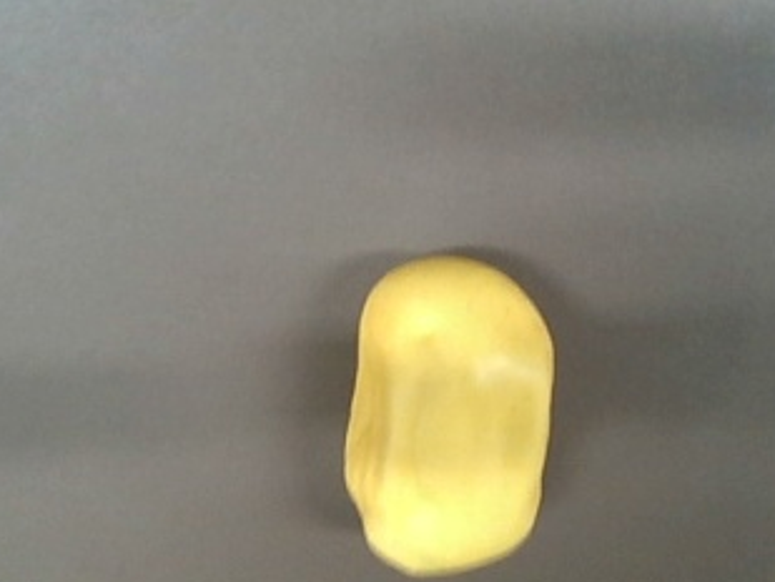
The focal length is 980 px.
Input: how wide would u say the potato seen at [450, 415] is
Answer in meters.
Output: approximately 0.052 meters
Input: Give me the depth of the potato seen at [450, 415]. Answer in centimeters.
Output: approximately 23.9 centimeters
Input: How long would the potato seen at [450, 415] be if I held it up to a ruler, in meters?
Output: approximately 0.083 meters
